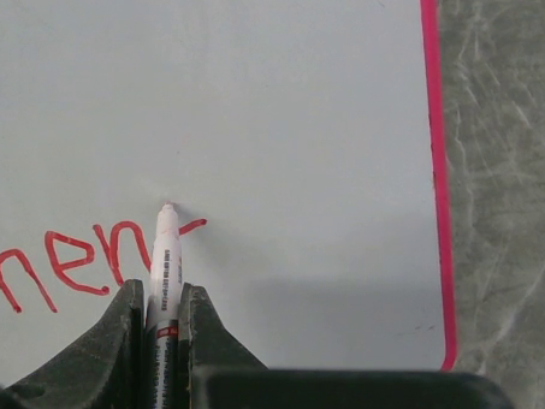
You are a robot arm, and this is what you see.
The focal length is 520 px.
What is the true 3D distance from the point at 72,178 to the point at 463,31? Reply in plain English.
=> They're about 39.6cm apart.
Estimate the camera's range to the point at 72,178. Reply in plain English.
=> Its depth is about 18.8cm.
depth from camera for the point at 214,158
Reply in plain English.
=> The depth is 20.2cm.
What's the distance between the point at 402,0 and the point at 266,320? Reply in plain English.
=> They're about 13.9cm apart.
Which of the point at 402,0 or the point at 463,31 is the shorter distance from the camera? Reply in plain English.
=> The point at 402,0 is closest.
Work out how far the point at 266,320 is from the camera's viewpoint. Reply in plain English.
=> About 23.3cm.
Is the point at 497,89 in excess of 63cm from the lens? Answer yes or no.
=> No.
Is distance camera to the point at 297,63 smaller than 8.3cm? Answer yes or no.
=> No.
